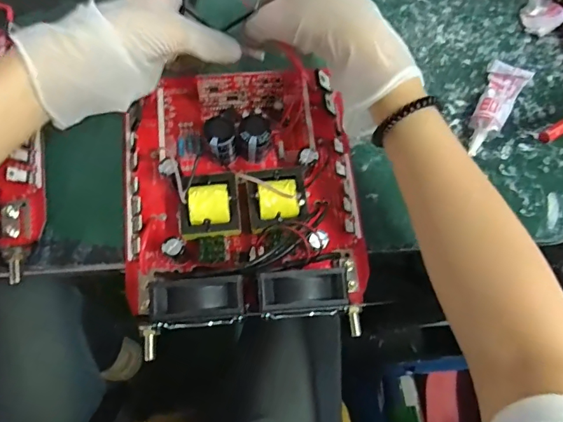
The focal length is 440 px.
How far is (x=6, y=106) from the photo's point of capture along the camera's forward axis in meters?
0.246

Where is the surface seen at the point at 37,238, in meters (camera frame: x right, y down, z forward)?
(-0.185, 0.021, 0.338)

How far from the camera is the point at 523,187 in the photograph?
37.3 cm

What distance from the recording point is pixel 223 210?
321 millimetres

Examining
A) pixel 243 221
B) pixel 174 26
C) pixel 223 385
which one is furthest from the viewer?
pixel 223 385

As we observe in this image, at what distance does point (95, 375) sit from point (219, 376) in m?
0.156

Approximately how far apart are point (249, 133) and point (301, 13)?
92 millimetres

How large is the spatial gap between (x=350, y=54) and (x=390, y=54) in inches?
0.92

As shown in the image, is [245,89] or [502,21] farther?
[502,21]

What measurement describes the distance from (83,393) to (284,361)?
0.794 feet

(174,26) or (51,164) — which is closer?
(174,26)

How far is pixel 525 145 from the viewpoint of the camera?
0.383 m

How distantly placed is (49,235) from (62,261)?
0.024 metres

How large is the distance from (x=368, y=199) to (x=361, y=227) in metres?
0.026

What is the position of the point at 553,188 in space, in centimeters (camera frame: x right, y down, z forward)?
(23.2, -1.9, 37.4)

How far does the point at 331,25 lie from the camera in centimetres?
26.4

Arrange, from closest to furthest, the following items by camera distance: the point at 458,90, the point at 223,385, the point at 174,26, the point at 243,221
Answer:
the point at 174,26 → the point at 243,221 → the point at 458,90 → the point at 223,385

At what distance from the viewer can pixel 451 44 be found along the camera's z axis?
0.405 meters

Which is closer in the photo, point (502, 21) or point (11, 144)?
point (11, 144)

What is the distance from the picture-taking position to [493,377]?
0.780 ft

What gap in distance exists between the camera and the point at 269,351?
52.2 cm

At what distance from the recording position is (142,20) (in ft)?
0.931

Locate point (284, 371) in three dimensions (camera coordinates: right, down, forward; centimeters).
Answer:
(0.4, 18.4, 50.5)
